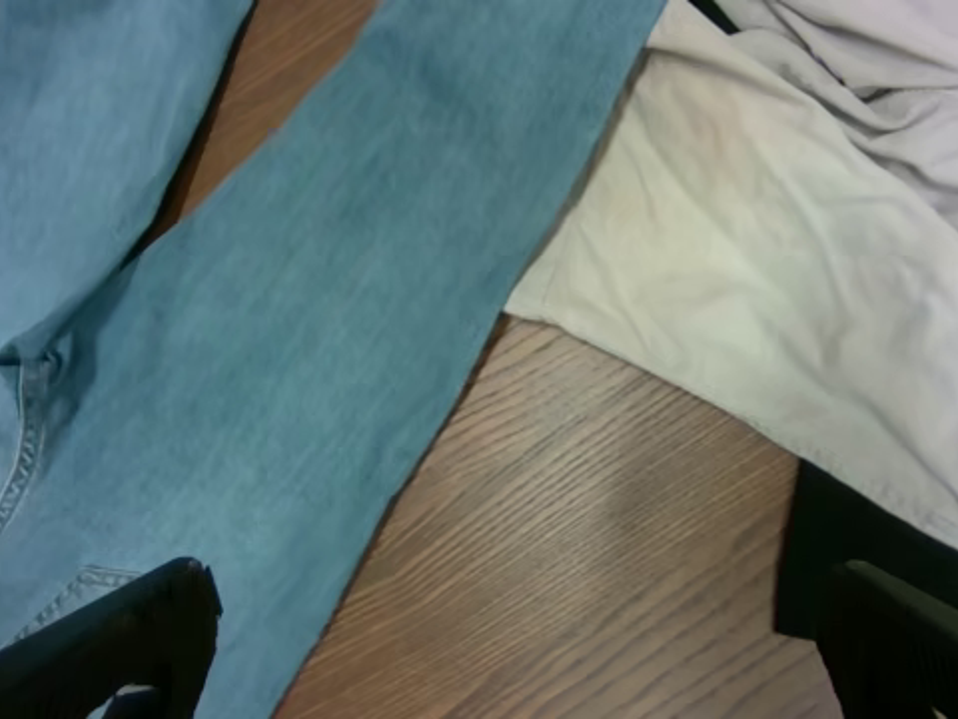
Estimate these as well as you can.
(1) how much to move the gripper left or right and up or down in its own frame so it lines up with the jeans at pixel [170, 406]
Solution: left by 8.6 in, down by 4.9 in
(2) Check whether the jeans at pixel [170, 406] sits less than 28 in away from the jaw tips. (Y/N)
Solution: Y
